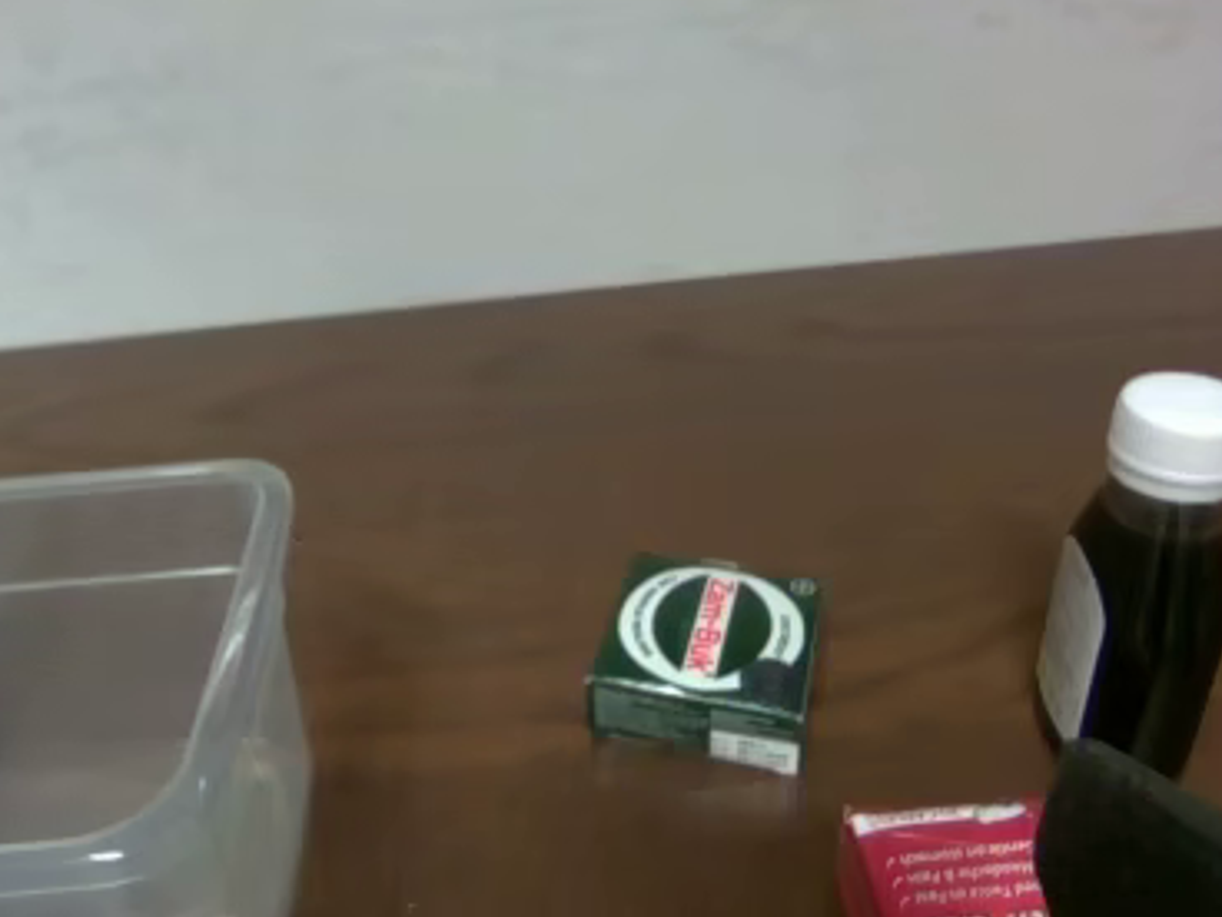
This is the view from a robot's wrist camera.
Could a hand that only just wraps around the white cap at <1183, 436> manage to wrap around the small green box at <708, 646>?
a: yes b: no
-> b
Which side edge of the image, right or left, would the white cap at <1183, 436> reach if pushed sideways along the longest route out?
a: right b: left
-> b
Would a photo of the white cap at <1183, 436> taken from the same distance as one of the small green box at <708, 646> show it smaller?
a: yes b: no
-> a
